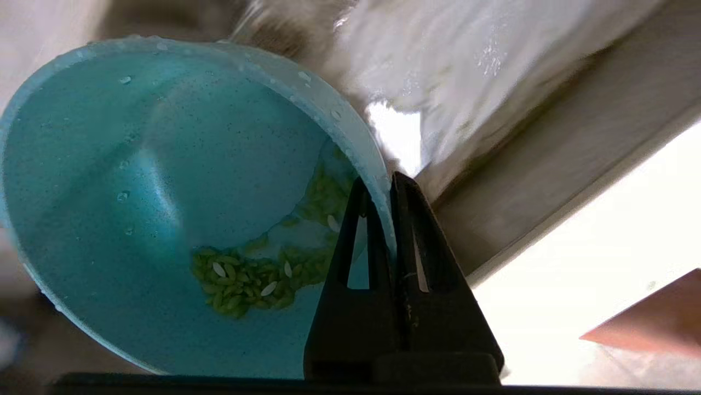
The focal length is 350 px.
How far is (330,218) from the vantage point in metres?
0.165

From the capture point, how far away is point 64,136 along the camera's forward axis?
0.406ft

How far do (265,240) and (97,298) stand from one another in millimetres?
73

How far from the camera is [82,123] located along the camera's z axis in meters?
0.125

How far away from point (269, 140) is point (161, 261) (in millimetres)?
80

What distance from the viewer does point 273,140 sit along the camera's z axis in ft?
0.508

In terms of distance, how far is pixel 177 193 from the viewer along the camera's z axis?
168 millimetres

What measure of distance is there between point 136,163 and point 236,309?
8.1cm

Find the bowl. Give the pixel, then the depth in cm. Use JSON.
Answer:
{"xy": [137, 192], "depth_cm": 16.1}

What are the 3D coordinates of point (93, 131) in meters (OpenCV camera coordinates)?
(-0.098, -0.025, 0.132)

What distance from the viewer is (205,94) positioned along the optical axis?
0.143m

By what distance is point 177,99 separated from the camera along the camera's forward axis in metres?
0.142

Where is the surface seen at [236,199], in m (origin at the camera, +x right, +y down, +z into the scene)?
(-0.056, 0.000, 0.172)

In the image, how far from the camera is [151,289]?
0.530 ft

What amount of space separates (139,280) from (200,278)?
26 millimetres
